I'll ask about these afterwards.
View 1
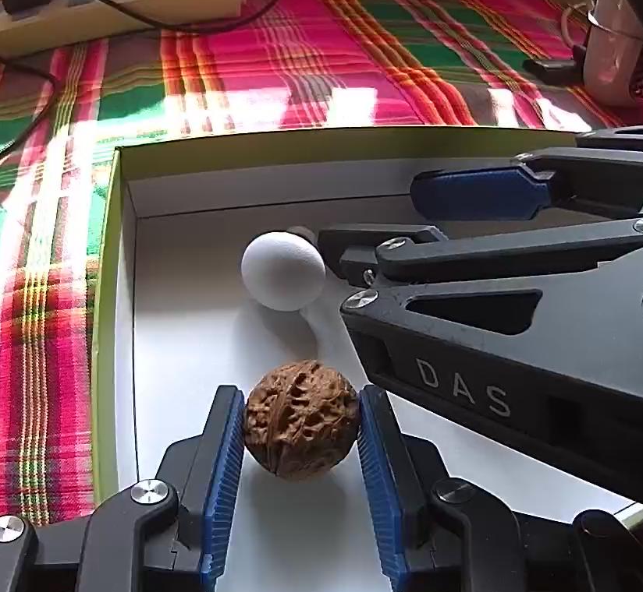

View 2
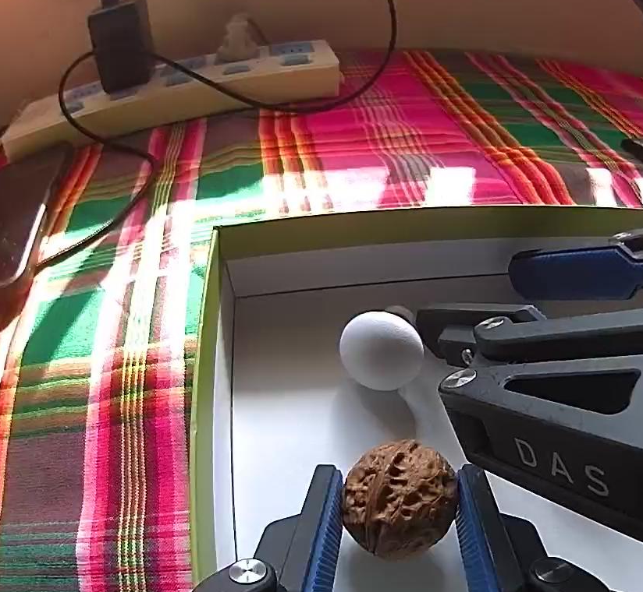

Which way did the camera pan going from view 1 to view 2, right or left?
left
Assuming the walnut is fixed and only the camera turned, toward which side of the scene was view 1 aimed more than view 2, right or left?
right
